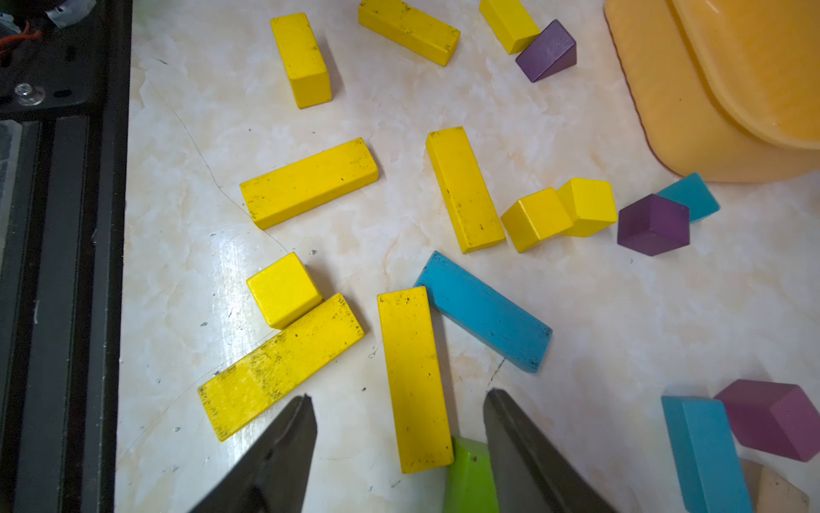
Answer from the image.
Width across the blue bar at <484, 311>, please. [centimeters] ~3.1 centimeters
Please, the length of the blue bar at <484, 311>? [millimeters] ~91 millimeters
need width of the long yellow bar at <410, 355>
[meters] ~0.030 meters
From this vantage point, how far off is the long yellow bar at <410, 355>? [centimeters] ~16.4 centimeters
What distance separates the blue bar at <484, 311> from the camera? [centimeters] ~18.5 centimeters
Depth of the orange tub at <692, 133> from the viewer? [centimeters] ~21.8 centimeters
